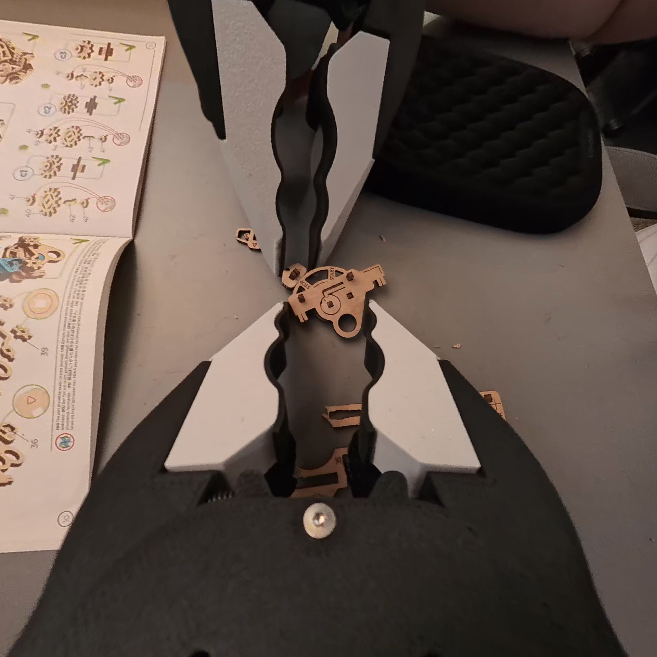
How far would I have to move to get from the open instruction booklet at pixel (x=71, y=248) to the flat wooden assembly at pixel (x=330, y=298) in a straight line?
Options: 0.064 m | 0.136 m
0.136 m
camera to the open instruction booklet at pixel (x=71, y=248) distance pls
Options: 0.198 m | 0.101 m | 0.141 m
0.141 m
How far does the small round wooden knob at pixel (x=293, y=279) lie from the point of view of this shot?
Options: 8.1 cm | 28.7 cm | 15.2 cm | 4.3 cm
15.2 cm
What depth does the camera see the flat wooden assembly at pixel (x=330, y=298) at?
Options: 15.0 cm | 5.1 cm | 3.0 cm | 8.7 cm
15.0 cm
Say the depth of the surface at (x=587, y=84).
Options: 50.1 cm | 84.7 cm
50.1 cm
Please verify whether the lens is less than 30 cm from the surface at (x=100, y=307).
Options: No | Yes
Yes
